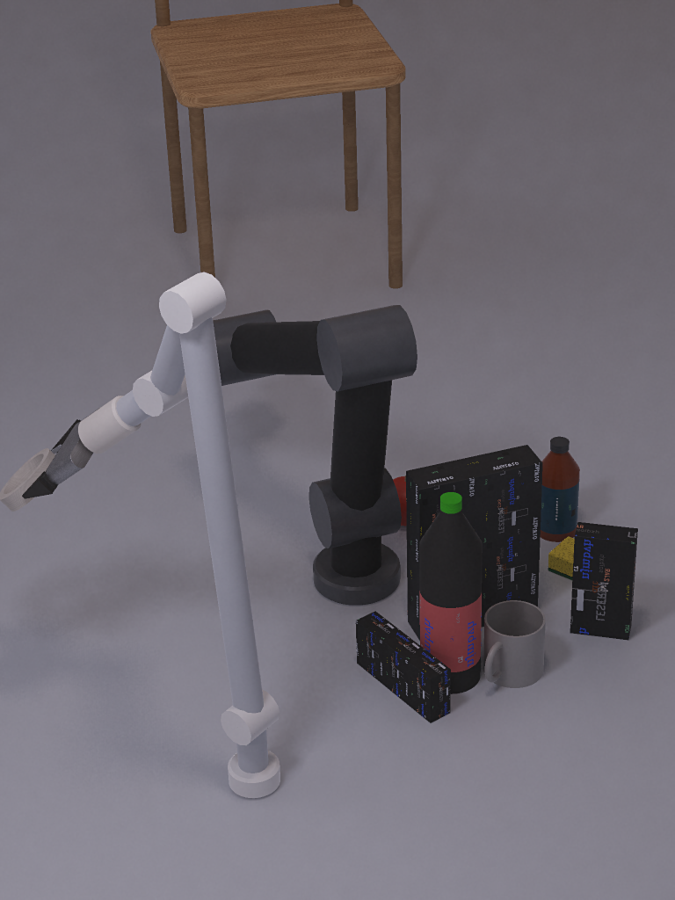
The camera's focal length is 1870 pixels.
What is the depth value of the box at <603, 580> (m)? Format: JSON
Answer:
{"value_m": 2.75}
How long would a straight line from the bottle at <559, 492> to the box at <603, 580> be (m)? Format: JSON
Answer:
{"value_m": 0.25}
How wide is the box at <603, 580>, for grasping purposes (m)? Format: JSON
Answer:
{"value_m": 0.09}
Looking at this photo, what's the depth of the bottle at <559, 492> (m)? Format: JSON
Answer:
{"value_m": 2.97}
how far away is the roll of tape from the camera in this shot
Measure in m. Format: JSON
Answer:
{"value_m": 2.61}
